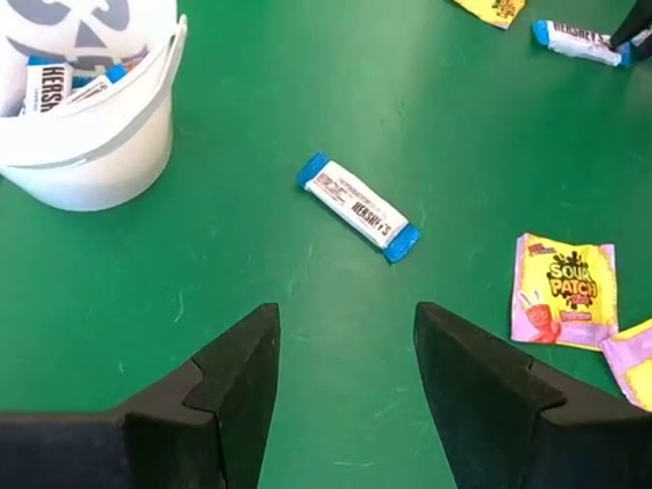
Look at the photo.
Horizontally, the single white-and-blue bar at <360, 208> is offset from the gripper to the right.
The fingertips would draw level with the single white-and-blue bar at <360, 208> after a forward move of 20.5 centimetres.
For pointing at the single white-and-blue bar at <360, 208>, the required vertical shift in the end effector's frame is down.
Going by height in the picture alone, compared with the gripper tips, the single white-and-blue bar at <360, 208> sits higher.
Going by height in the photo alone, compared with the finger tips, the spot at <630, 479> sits lower.
